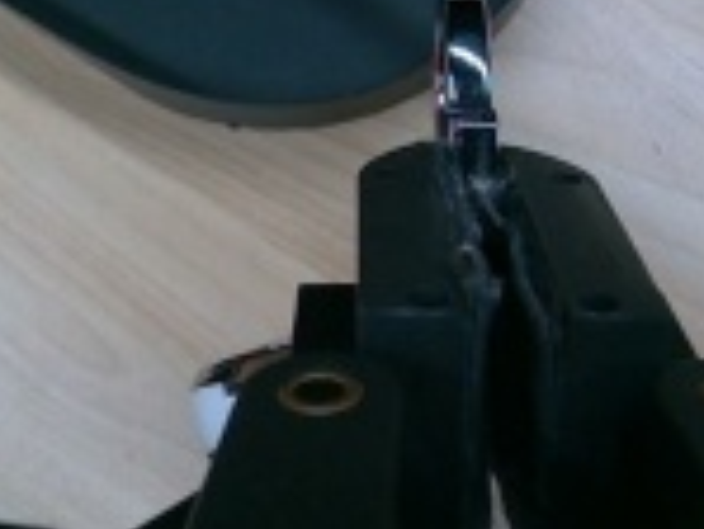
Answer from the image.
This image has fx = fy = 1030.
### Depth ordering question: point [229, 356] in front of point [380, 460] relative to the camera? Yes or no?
no

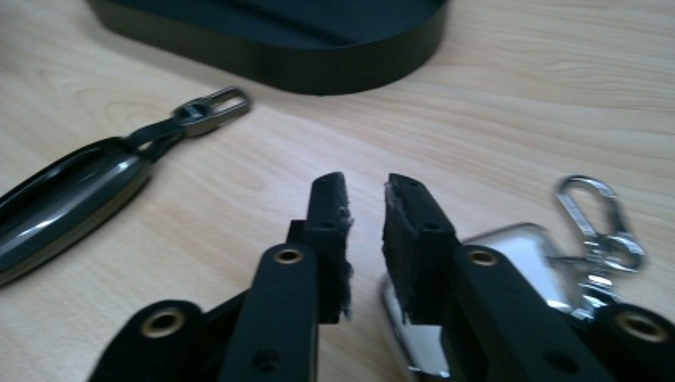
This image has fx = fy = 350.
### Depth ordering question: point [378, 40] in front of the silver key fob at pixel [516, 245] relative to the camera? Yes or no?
no

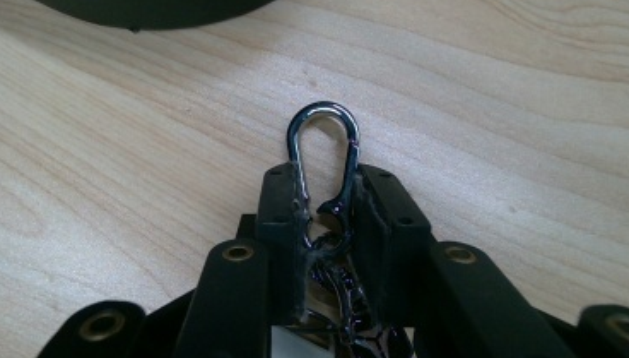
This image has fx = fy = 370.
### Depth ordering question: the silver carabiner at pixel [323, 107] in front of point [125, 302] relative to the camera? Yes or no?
no

